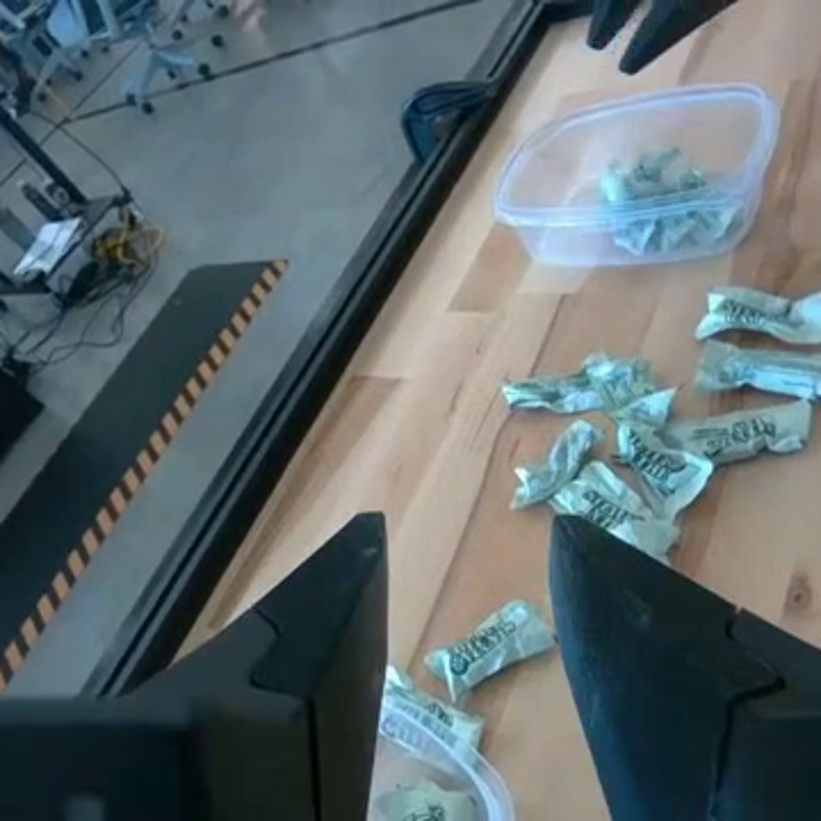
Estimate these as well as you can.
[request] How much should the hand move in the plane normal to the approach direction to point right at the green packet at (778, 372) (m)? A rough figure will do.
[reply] Right 0.15 metres, then down 0.03 metres.
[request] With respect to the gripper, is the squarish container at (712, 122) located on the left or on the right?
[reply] Right.
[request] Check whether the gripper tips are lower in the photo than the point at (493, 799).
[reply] No.
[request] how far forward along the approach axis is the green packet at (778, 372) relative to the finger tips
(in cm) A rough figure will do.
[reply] 20 centimetres.
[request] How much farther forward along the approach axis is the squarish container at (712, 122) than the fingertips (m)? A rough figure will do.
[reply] 0.36 metres.
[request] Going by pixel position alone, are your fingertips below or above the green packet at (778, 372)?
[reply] Below.
